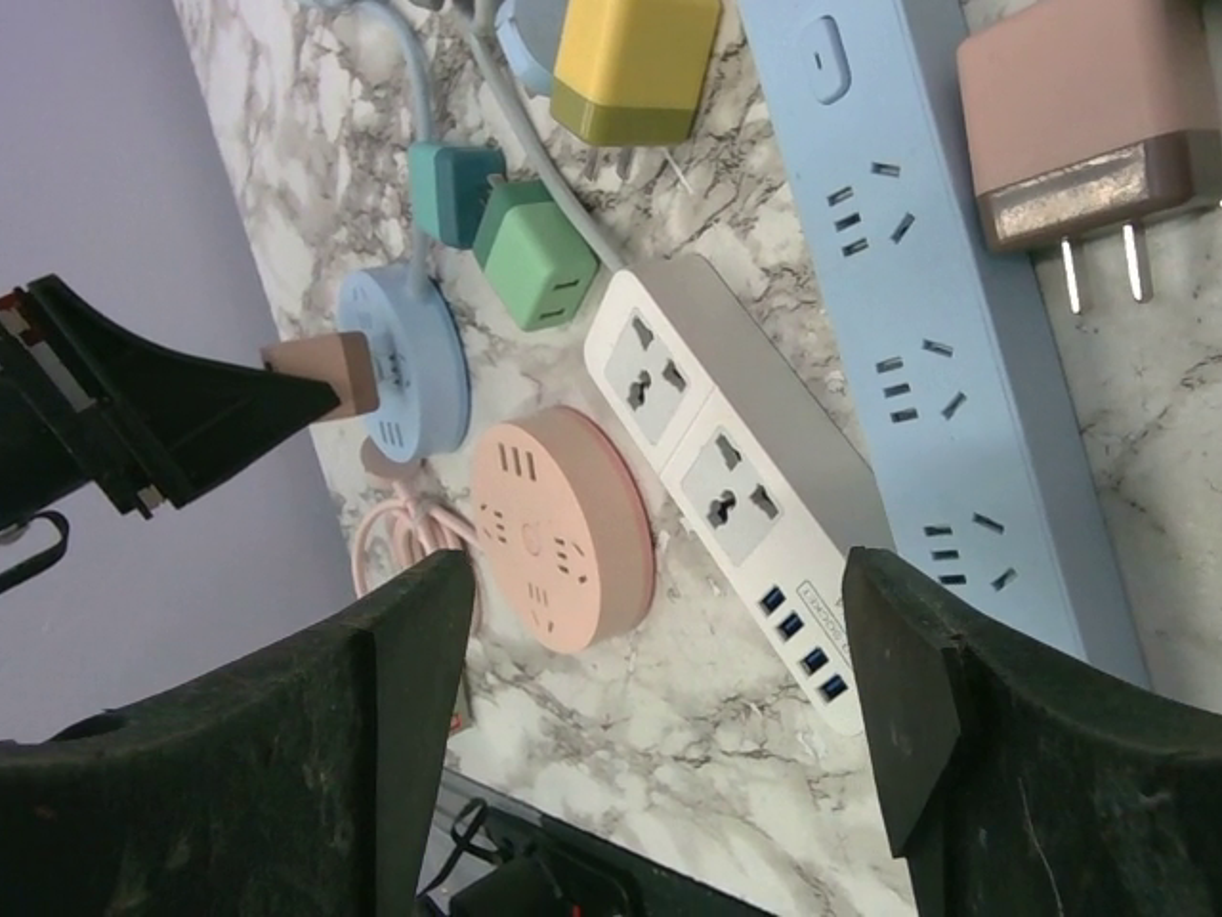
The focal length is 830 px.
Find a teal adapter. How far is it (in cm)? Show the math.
Pixel: (537, 258)
Edge pixels: (489, 199), (574, 314)
Apparent size = √((574 - 489)² + (314 - 199)²) = 143 px
Physical size ≈ 5.4 cm
Distance from the camera = focal length · physical size / apparent size = 830 · 5.4 / 143 = 31.3 cm
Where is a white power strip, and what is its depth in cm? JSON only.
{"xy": [760, 469], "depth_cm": 24.0}
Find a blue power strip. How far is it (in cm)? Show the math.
Pixel: (951, 367)
Edge pixels: (846, 370), (1045, 313)
Apparent size = √((1045 - 846)² + (370 - 313)²) = 207 px
Physical size ≈ 4.7 cm
Distance from the camera = focal length · physical size / apparent size = 830 · 4.7 / 207 = 18.8 cm
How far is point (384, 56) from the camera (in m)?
0.414
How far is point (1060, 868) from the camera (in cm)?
6.7
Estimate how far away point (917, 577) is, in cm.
12.6
